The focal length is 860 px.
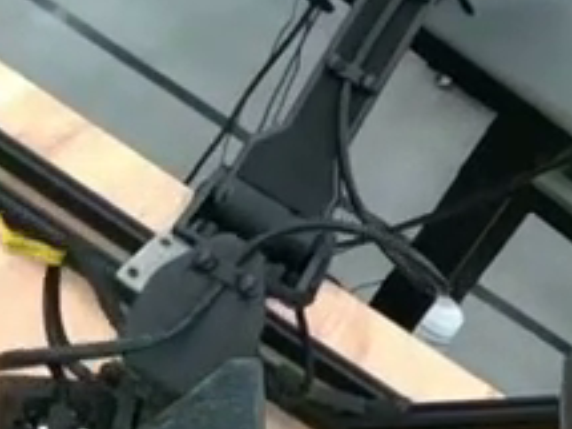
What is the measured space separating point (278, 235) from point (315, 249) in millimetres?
34

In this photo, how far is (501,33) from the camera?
4.007 ft

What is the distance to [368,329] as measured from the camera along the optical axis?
0.819 metres

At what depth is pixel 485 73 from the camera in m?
1.105

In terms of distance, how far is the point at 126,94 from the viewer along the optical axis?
101.47 inches

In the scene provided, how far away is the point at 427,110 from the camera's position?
3289 mm

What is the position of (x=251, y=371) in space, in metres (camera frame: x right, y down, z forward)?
(-0.004, 0.018, 0.099)

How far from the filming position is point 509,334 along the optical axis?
8.154 feet

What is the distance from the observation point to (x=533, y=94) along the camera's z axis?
1095mm

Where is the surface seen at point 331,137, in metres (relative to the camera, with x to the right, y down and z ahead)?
(0.026, -0.043, 0.487)

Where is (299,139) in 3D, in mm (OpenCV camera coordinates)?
(8, -41, 485)

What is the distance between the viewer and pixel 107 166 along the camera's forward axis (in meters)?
0.835

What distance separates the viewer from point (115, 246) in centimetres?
75.8
